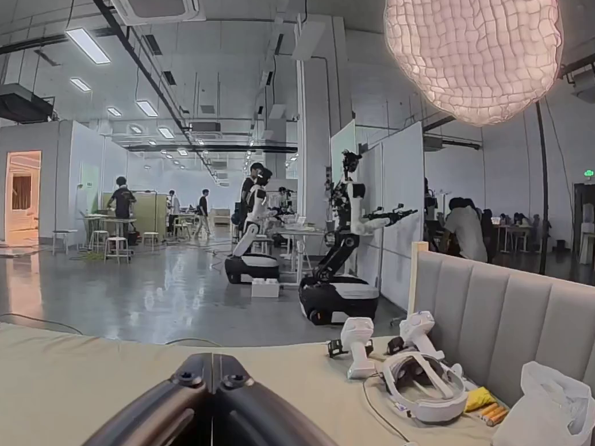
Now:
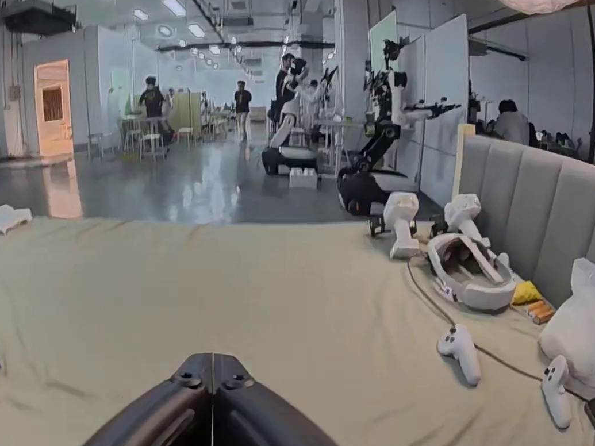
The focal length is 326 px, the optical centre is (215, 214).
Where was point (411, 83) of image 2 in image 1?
[370, 191]
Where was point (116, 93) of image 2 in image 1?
[85, 190]
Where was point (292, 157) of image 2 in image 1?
[254, 265]
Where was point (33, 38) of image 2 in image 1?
[10, 124]
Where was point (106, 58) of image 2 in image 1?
[78, 153]
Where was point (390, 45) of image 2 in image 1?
[349, 157]
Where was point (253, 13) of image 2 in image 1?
[220, 118]
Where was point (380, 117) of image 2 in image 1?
[339, 227]
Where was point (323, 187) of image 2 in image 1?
[285, 295]
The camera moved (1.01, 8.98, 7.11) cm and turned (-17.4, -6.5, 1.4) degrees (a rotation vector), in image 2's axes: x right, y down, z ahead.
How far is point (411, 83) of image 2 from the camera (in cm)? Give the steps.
Match in image 1: (370, 191)
Lens distortion: too large to triangulate
Depth by eye ≈ 317.7 cm
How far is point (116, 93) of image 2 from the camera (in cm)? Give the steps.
Match in image 1: (85, 190)
Lens distortion: too large to triangulate
Depth by eye ≈ 703.8 cm
